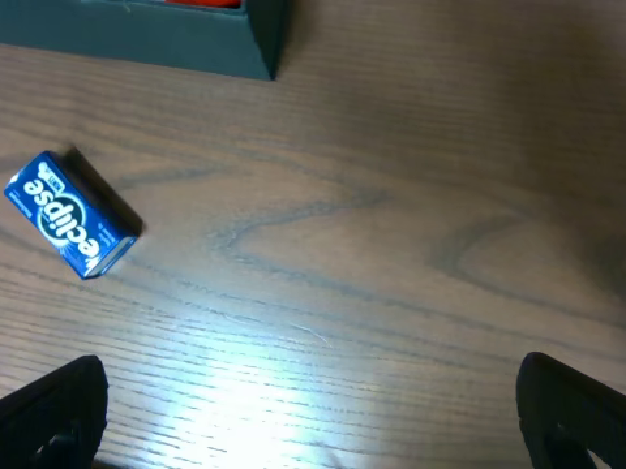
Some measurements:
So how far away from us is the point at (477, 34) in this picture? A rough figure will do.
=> 10 inches
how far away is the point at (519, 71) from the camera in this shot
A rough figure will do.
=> 10 inches
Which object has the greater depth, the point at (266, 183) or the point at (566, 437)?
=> The point at (266, 183)
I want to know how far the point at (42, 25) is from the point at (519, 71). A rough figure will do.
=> 11 inches
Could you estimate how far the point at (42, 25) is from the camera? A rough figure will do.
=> 9 inches
